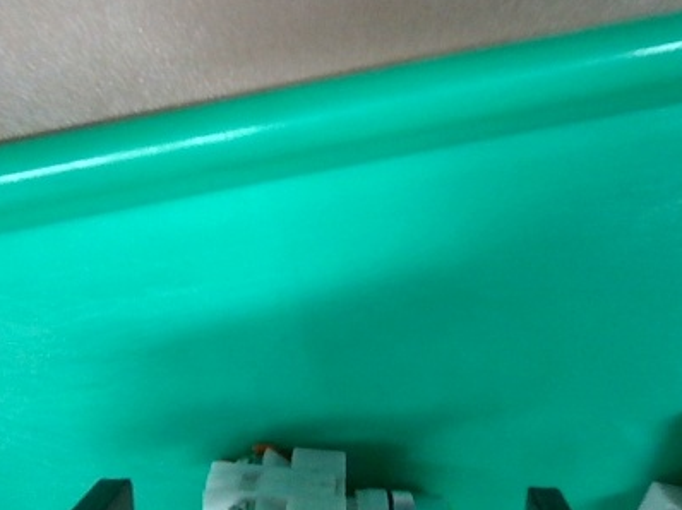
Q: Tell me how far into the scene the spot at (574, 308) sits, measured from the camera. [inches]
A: 6.5 inches
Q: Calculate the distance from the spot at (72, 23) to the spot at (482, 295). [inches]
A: 4.4 inches
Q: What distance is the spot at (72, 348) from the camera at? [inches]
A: 6.6 inches
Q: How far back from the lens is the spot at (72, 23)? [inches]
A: 5.7 inches
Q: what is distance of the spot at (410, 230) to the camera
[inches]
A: 6.2 inches
